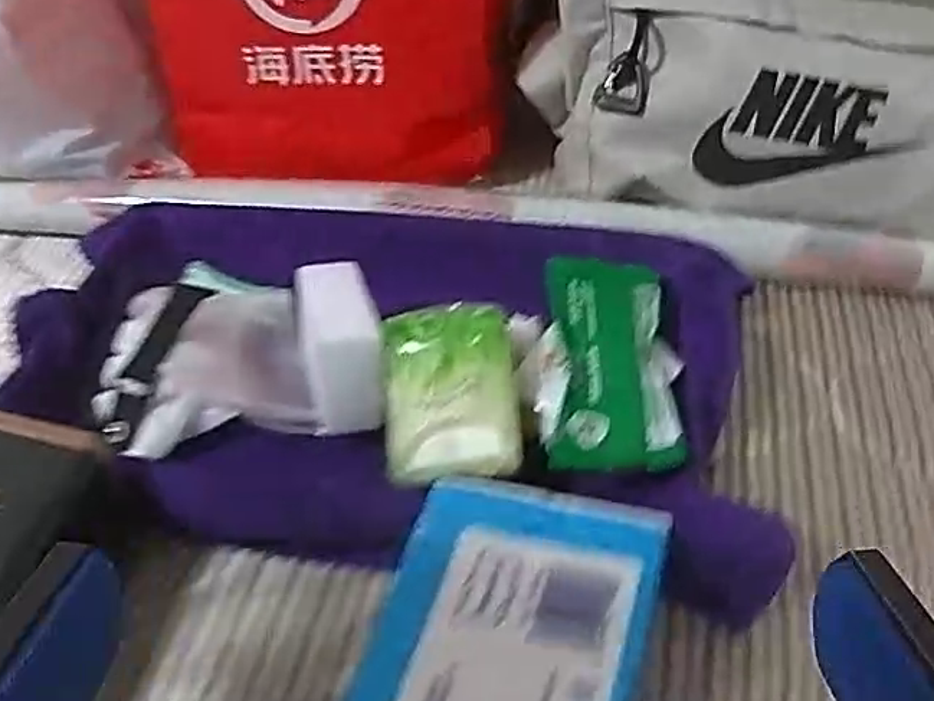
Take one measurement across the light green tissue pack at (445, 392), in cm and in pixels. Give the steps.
Physical size ~ 5.9 cm
Edge pixels: (385, 396), (523, 389)
Apparent size = sqrt((523 - 385)**2 + (396 - 389)**2) = 138 px
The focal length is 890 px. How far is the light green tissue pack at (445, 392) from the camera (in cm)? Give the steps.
Distance = focal length * physical size / apparent size = 890 * 5.9 / 138 = 38.1 cm
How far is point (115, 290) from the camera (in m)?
0.478
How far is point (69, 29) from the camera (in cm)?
53.6
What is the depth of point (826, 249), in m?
0.486
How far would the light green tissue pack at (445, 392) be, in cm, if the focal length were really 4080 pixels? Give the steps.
Distance = focal length * physical size / apparent size = 4080 * 5.9 / 138 = 174.4 cm
